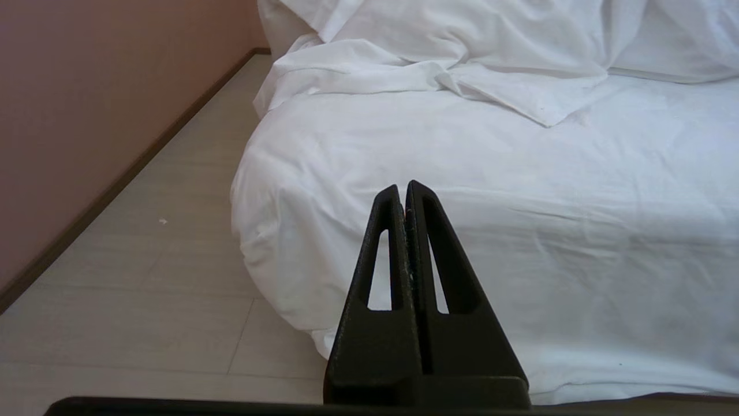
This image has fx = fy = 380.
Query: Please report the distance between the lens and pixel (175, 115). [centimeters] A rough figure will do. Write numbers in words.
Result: one hundred fifty-three centimetres
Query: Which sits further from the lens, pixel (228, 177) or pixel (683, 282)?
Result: pixel (228, 177)
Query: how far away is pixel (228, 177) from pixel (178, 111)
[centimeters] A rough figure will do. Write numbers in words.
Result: forty-nine centimetres
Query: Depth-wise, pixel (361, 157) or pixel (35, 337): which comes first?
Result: pixel (361, 157)
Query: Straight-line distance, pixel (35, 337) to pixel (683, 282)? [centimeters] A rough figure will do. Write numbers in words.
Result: one hundred seventeen centimetres
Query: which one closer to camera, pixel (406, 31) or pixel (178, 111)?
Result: pixel (406, 31)
